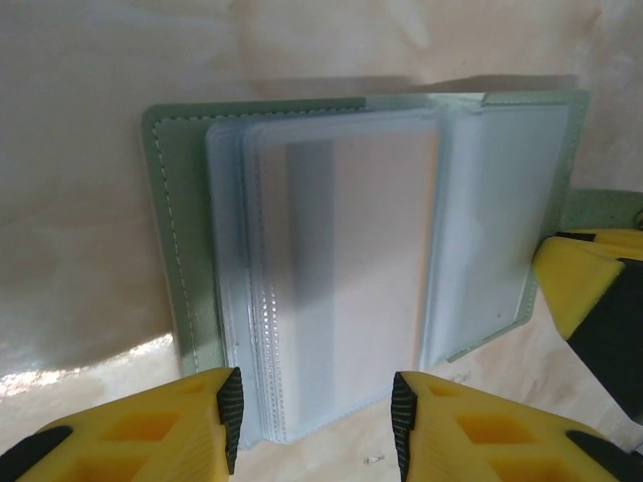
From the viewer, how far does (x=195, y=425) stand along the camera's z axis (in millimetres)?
65

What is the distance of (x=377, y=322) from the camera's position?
12.3cm

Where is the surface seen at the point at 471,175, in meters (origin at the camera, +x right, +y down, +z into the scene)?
(0.051, -0.023, 0.129)

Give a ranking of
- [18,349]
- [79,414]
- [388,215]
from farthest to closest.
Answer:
1. [388,215]
2. [18,349]
3. [79,414]

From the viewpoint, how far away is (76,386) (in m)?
0.10

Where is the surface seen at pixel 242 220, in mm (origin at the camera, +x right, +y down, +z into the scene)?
(-17, -6, 93)

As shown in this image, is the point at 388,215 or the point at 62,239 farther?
the point at 388,215

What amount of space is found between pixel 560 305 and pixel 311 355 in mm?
102

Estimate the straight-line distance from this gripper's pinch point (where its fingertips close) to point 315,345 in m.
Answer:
0.02

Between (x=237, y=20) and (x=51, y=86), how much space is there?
0.134 feet

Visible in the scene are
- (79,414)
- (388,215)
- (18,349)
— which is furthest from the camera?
(388,215)

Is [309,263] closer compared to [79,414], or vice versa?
[79,414]

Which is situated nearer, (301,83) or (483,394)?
(483,394)

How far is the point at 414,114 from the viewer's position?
108mm

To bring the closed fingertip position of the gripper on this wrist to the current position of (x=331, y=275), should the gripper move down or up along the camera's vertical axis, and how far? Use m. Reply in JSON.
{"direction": "up", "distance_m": 0.026}

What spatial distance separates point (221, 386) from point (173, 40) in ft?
0.24

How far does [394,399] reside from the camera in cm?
9.2

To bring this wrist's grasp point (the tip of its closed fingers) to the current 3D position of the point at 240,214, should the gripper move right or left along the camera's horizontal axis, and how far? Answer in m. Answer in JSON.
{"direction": "left", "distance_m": 0.018}

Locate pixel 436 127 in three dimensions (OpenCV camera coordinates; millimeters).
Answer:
(35, -33, 112)

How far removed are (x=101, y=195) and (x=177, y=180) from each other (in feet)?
0.05

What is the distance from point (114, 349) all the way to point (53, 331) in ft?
0.05

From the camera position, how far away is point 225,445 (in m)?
0.08

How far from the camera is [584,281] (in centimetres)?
14.1

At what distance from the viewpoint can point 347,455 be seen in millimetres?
159

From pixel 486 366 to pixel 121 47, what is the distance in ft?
0.63

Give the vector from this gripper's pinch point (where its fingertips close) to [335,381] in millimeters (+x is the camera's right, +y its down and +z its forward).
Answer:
(5, 8, 27)

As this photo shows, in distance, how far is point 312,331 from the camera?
0.11 metres
